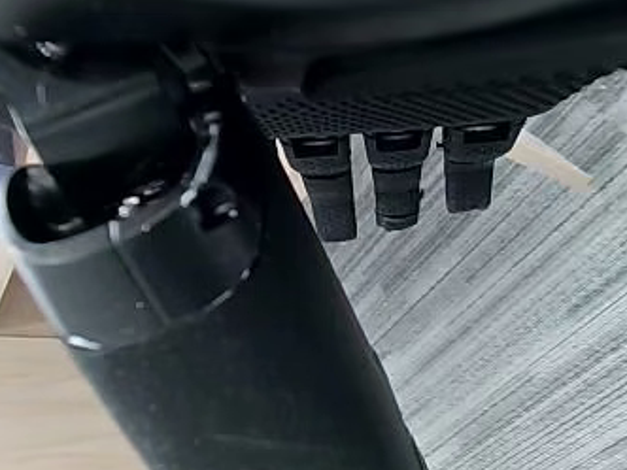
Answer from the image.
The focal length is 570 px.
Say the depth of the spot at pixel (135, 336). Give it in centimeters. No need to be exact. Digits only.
6
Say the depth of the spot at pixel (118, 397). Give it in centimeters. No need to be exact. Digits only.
6
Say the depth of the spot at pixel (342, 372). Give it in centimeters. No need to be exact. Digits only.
7
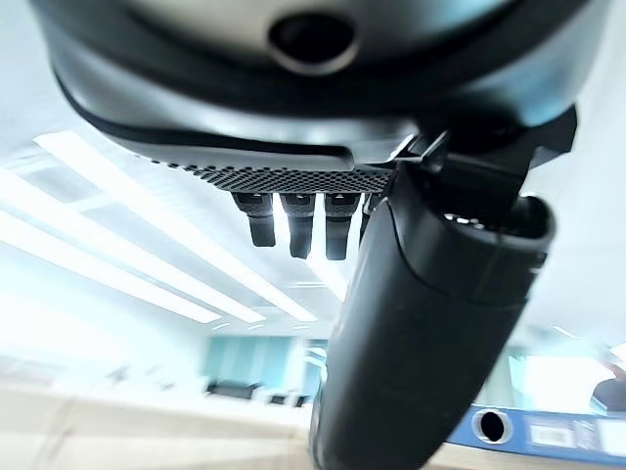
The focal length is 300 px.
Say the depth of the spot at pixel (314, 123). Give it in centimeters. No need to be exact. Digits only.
5
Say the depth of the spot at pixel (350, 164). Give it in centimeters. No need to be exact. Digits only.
6
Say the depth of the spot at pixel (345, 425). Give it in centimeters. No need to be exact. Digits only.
8
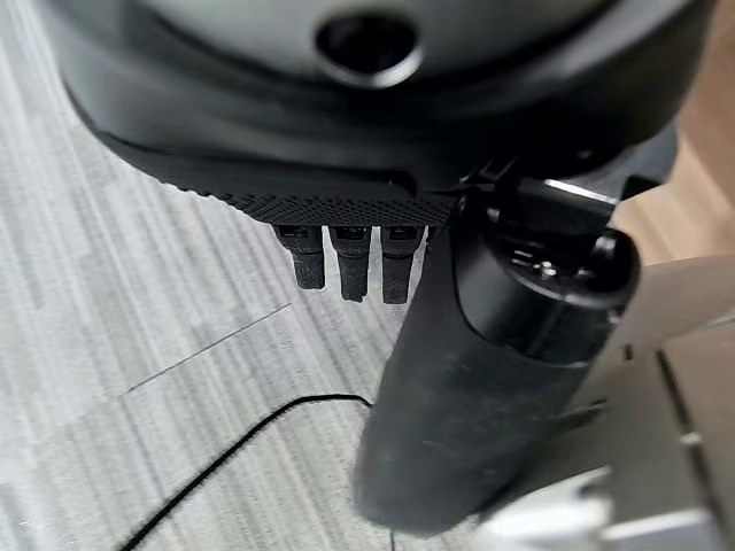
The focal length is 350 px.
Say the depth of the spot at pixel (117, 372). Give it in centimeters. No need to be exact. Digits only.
59
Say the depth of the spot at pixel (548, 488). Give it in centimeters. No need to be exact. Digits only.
9
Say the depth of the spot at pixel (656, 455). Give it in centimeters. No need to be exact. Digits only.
7
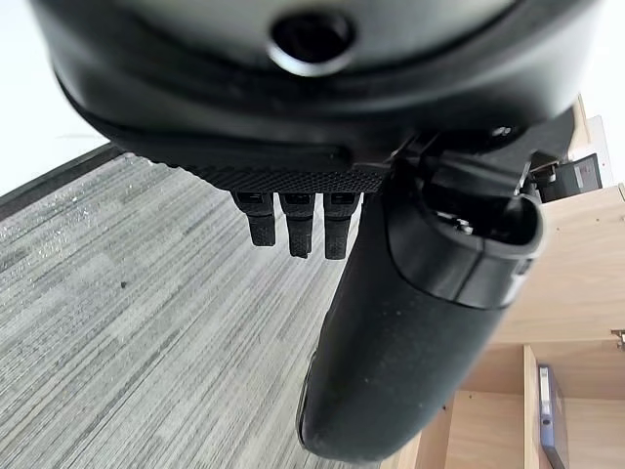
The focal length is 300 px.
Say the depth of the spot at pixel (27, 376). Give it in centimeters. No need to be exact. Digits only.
45
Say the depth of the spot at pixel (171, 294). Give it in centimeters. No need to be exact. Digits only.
62
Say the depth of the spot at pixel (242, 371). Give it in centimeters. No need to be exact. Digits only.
70
